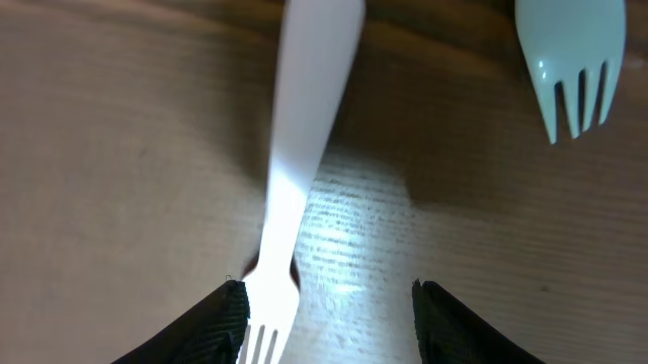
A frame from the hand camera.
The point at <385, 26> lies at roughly 4.0 in from the camera.
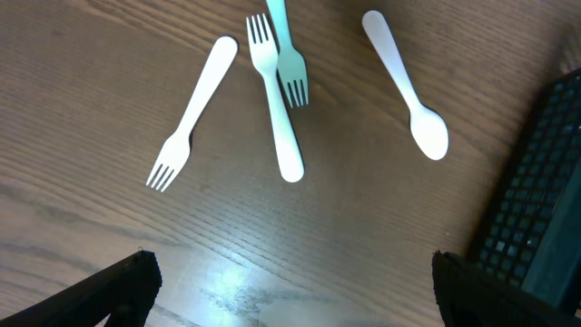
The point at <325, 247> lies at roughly 11.3 in from the camera.
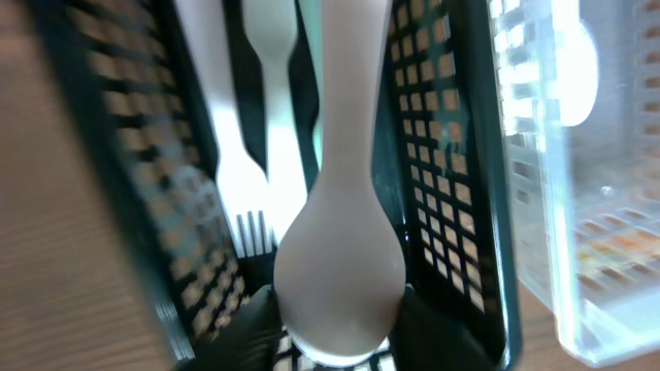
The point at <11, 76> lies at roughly 6.5 in from the camera.
